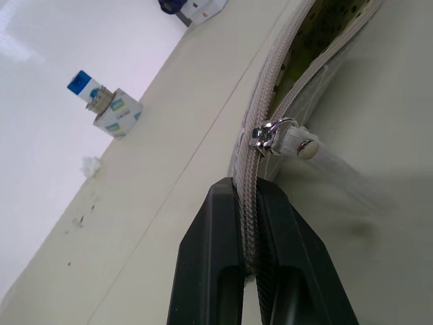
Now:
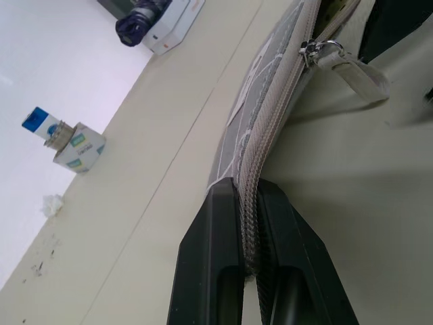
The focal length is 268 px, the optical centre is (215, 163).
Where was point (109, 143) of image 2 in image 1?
[145, 110]
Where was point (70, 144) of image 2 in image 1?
[109, 108]
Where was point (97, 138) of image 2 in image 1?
[134, 105]
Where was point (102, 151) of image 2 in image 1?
[139, 117]
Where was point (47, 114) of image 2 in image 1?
[90, 78]
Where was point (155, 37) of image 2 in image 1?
[195, 5]
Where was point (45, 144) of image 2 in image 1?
[87, 107]
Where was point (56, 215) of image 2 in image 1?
[94, 176]
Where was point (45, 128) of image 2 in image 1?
[88, 92]
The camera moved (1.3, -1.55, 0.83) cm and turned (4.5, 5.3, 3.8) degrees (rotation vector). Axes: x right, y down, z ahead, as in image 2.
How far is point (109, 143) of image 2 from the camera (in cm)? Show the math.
Match in image 1: (145, 110)
Lens distortion: small
Corrected for the turn = (145, 110) rotated by (-4.5, -5.3, -3.8) degrees = (116, 136)
Shift in x = 116 - 109 = 7 px, too small to triangulate
Estimated depth ≈ 54.7 cm
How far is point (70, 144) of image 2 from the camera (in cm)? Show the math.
Match in image 1: (109, 108)
Lens distortion: small
Corrected for the turn = (109, 108) rotated by (-4.5, -5.3, -3.8) degrees = (78, 136)
Shift in x = 78 - 70 = 8 px, too small to triangulate
Estimated depth ≈ 49.7 cm
